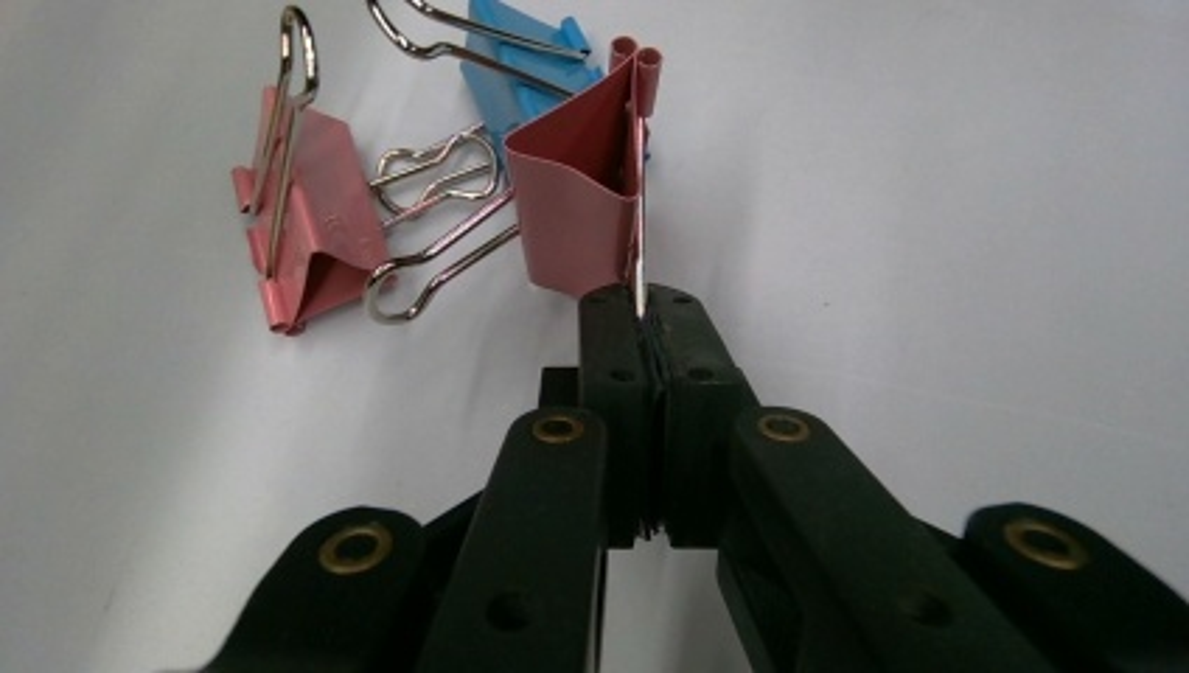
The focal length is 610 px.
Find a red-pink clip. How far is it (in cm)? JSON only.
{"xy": [315, 234], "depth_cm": 10.7}
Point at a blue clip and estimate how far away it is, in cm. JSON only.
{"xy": [514, 102], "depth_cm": 11.4}
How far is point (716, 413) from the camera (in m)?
0.076
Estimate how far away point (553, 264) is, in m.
0.103
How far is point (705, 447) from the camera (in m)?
0.077
